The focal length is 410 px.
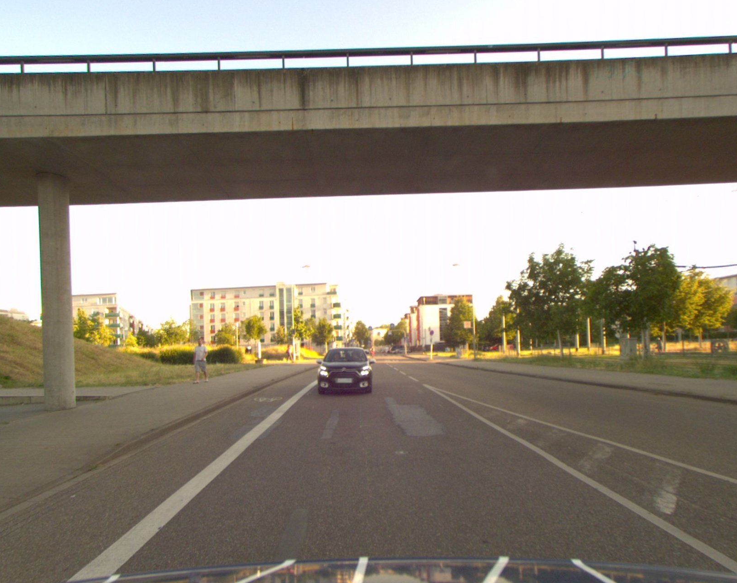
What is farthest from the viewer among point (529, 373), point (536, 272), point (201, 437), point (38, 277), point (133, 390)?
point (536, 272)

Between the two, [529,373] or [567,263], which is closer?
[529,373]

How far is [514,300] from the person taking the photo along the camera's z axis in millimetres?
29082

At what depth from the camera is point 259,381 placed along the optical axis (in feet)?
56.6

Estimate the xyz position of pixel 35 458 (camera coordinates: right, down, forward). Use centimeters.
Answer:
(-484, 242, 569)

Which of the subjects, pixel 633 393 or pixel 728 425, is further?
pixel 633 393

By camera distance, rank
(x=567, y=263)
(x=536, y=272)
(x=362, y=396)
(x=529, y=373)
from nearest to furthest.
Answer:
(x=362, y=396)
(x=529, y=373)
(x=567, y=263)
(x=536, y=272)

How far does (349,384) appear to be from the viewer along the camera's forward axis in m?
12.0

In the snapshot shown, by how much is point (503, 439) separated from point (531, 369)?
1737cm

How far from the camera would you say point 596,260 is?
2784 cm

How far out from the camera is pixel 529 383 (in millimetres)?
16371

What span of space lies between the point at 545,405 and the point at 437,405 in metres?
2.85

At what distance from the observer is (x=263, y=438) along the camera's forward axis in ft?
23.4

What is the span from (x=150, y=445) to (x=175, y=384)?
1043cm

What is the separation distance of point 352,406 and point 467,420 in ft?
10.9

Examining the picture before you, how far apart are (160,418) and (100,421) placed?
114 centimetres

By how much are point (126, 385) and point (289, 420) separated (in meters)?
10.3

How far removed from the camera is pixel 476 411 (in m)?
9.68

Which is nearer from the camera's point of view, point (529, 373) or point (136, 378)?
point (136, 378)

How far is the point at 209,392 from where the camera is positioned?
13440 millimetres

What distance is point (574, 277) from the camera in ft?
86.9

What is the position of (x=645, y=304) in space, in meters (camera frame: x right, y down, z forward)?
(12.84, 0.66, 19.45)

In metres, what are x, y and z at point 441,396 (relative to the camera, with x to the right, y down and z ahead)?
(2.22, 3.22, 12.32)
